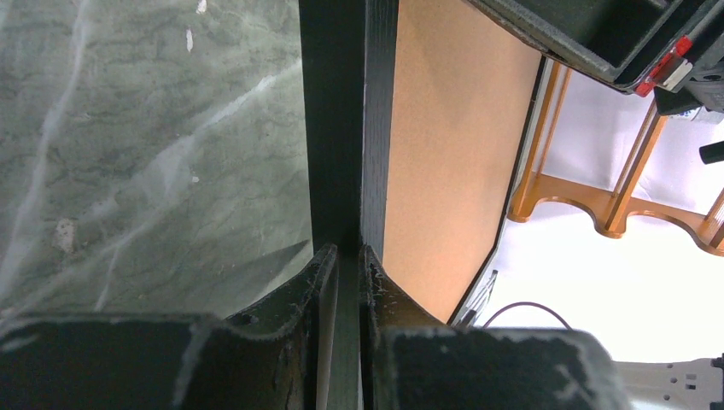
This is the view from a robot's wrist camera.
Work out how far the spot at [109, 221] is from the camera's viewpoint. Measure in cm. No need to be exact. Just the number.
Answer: 9
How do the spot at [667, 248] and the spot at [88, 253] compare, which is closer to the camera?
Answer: spot at [88, 253]
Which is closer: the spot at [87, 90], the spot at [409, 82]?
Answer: spot at [87, 90]
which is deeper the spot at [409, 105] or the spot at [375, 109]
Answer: spot at [409, 105]
